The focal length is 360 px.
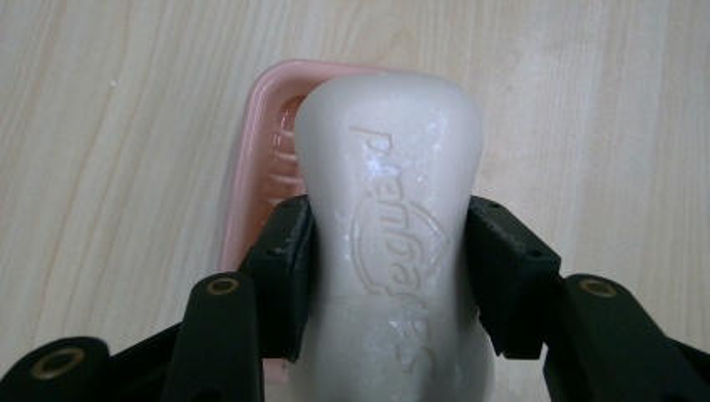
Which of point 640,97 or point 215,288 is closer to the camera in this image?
point 215,288

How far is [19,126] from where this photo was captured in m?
0.17

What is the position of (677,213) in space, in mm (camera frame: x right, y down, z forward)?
(149, 6, 167)

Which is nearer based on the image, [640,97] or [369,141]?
[369,141]

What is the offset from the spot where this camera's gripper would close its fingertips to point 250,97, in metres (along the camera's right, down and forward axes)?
(-0.050, -0.048, 0.028)

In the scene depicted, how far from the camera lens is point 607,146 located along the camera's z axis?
170 mm

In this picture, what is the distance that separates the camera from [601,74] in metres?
0.17

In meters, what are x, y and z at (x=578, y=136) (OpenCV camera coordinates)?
(0.106, -0.031, 0.171)

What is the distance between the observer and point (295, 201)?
0.300ft

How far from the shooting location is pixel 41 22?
0.18 meters

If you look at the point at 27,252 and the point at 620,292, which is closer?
the point at 620,292

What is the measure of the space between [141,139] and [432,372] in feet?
0.55

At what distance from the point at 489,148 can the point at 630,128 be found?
0.224ft

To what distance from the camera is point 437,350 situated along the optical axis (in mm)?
72

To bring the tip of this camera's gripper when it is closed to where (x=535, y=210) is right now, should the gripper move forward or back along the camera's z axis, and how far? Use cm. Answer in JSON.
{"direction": "forward", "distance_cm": 5.4}

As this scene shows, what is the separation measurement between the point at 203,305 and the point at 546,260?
0.202 feet

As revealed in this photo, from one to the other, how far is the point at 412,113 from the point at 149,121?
0.476 ft

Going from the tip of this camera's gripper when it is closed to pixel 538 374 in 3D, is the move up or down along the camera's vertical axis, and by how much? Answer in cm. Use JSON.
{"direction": "down", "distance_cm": 6.9}

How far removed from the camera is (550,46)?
0.576 feet

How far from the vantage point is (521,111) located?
172 mm

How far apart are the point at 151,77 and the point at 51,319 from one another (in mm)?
120

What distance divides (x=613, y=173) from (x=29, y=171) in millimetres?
275

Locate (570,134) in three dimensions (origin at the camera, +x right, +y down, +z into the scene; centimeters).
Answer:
(10.2, -3.1, 17.1)

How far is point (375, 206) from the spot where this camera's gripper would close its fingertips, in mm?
36

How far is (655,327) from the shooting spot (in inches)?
2.24
